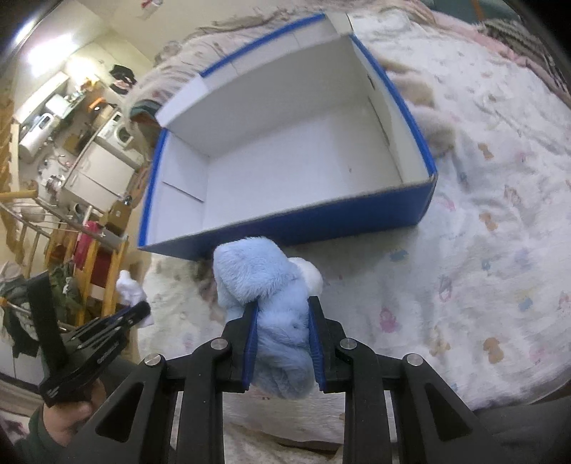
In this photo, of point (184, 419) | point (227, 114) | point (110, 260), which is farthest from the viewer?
point (110, 260)

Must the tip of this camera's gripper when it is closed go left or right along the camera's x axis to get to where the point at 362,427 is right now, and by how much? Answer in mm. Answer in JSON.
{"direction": "right", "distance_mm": 20}

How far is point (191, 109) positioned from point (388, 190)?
1.061ft

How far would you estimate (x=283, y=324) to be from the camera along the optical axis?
0.104 meters

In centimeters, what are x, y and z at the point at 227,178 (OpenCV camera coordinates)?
(-9.9, -12.2, 36.6)

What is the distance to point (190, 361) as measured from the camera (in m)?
0.066

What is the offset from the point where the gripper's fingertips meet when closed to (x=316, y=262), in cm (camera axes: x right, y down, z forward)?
(3.7, -1.9, 12.7)

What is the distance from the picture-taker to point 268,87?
260mm

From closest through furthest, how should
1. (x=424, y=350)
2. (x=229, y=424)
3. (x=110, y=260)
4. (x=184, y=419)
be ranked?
(x=184, y=419), (x=424, y=350), (x=229, y=424), (x=110, y=260)

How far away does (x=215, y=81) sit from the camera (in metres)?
0.412

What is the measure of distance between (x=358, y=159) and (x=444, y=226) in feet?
0.460

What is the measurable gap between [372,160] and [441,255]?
0.146 meters

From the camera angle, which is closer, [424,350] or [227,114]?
[424,350]

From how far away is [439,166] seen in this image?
22.2cm

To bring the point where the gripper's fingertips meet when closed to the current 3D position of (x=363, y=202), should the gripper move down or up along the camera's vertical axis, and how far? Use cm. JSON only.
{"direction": "up", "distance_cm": 6.9}

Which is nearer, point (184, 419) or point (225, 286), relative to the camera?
point (184, 419)

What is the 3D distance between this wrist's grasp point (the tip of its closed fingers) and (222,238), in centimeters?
12.0

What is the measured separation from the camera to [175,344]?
0.294m

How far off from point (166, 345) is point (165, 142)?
341 millimetres

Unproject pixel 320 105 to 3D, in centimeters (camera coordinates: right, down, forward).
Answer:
(5.8, -22.8, 29.4)

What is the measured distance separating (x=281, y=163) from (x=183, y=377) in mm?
310

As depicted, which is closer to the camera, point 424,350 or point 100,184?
point 424,350

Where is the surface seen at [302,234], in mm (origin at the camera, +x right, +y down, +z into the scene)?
(18, -14, 224)

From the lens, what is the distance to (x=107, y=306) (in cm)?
112.7

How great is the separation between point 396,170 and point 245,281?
0.233 m

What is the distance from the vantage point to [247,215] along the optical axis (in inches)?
12.71

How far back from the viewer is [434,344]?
0.160 meters
